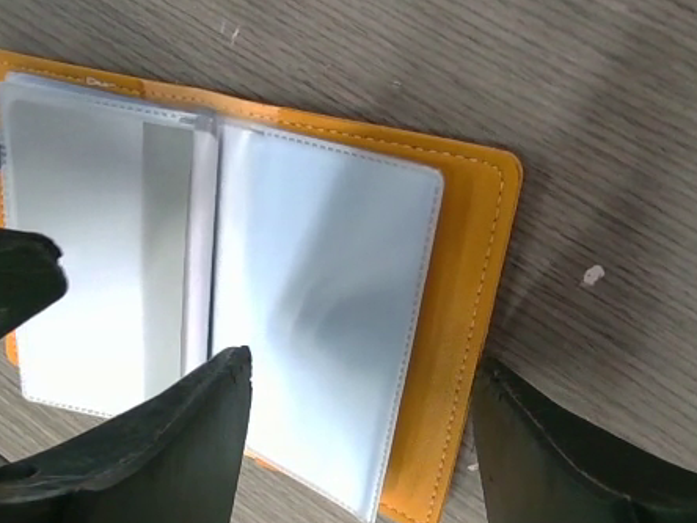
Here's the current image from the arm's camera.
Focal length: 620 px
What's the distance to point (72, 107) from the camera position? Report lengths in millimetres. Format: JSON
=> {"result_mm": 160}
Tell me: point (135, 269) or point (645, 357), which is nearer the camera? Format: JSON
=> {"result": "point (645, 357)"}
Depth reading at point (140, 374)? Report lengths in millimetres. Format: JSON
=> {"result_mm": 180}
